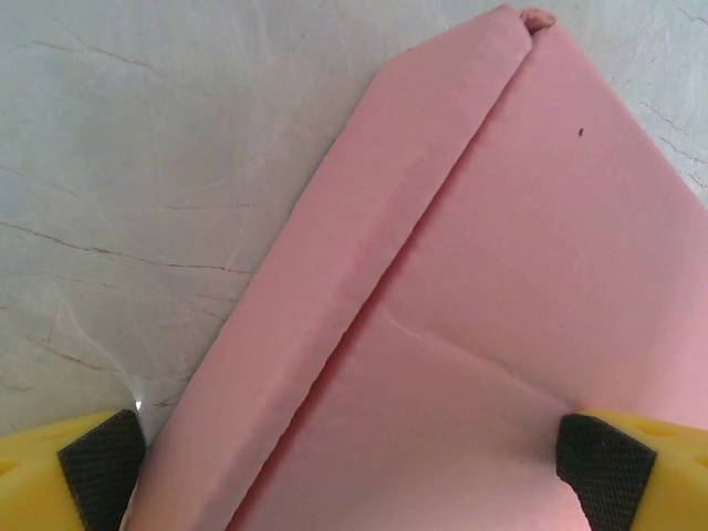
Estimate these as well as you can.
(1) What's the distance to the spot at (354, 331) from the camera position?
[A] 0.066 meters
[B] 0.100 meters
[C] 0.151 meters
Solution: [A] 0.066 meters
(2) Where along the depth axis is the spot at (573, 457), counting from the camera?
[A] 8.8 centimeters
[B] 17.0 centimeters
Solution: [A] 8.8 centimeters
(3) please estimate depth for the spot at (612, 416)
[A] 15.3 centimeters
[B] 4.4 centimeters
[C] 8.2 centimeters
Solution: [C] 8.2 centimeters
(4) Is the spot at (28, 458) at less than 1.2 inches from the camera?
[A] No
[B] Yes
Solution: [A] No
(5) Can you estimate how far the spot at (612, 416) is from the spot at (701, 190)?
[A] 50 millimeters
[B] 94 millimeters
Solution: [B] 94 millimeters
